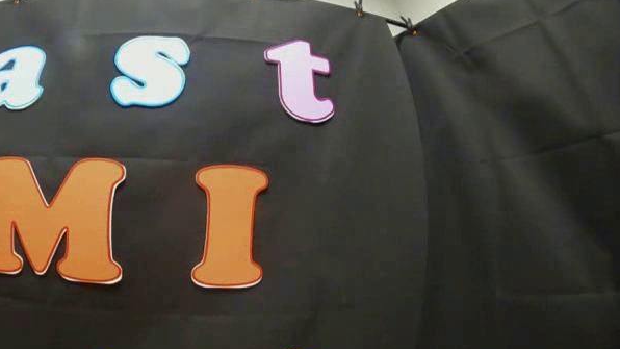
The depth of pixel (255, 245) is 75 cm.
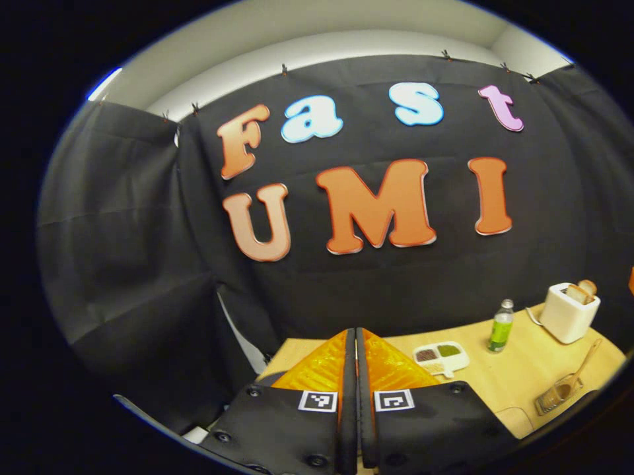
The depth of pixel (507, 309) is 35 cm.
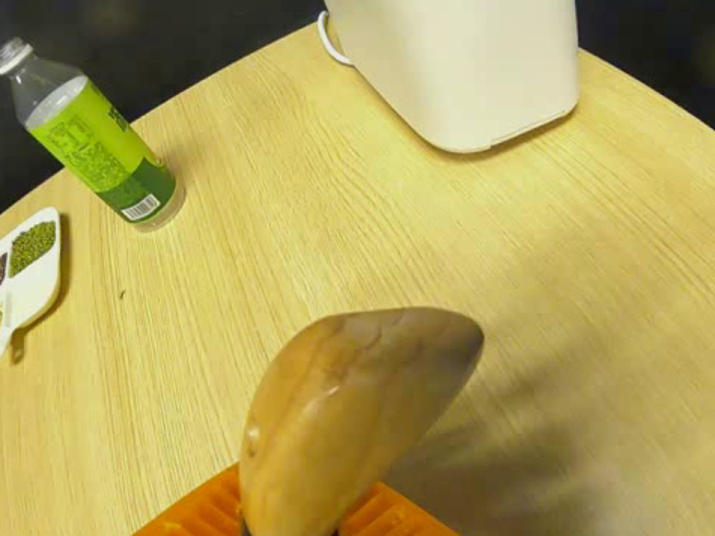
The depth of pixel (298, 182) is 36 cm.
